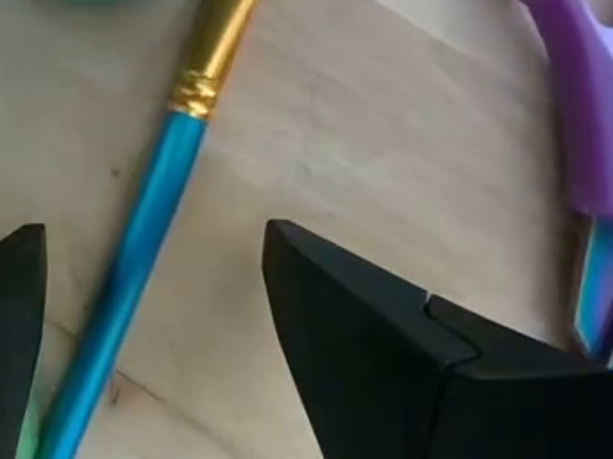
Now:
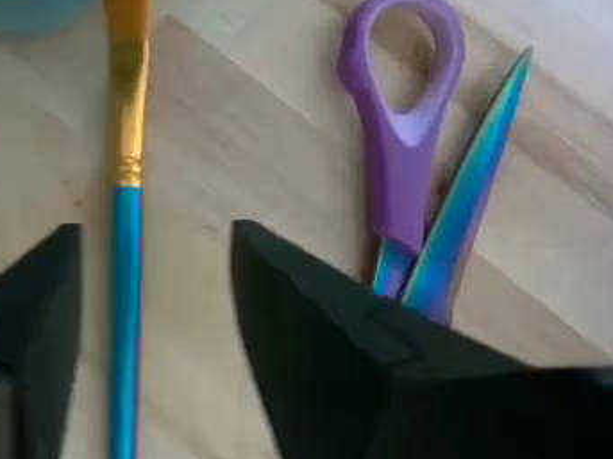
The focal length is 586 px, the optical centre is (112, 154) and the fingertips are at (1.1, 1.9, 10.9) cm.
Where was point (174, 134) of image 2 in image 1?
[261, 92]
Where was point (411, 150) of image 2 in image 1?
out of view
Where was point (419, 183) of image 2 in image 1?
out of view
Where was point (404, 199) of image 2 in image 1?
out of view
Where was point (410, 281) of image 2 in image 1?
out of view
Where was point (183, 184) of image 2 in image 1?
[276, 160]
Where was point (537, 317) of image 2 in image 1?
out of view
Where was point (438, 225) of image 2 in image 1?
out of view
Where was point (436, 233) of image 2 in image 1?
out of view
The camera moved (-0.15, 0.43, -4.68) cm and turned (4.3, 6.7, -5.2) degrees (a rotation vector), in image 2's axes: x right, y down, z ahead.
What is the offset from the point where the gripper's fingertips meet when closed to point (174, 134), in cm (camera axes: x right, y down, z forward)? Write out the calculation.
Match in image 1: (261, 92)
Lens distortion: small
With the camera's turn undone = (261, 92) rotated by (-4.3, -6.7, 5.2) degrees = (192, 147)
Shift in x = 192 - 174 = 18 px
Pixels from centre = 192 - 112 = 80 px
Depth = (focal length · move right - pixels from centre · move ahead) / shift = (586 · (-0.15) - 80 · (-4.68)) / 18 = (-87.9 - (-374.4)) / 18 = 286.5 / 18 = 15.9 cm
Right of the camera = (x - centre x) · depth / focal length = (174 - 112) · 15.9 / 586 = 1.7 cm
Down from the camera = (y - centre y) · depth / focal length = (134 - 154) · 15.9 / 586 = -0.5 cm
Offset = (right, down, depth) - fingertips = (1.7, -0.5, 15.9) - (1.1, 1.9, 10.9) = (0.6, -2.4, 5.0) cm
Between the fingers? no
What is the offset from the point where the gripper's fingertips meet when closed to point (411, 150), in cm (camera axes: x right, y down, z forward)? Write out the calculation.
Match in image 1: out of view, so can't triangulate
Depth by eye ≈ 16.0 cm
Right of the camera = (x - centre x) · depth / focal length = (411 - 112) · 16.0 / 586 = 8.2 cm
Down from the camera = (y - centre y) · depth / focal length = (150 - 154) · 16.0 / 586 = -0.1 cm
Offset = (right, down, depth) - fingertips = (8.2, -0.1, 16.0) - (1.1, 1.9, 10.9) = (7.1, -2.0, 5.1) cm
Between the fingers? no
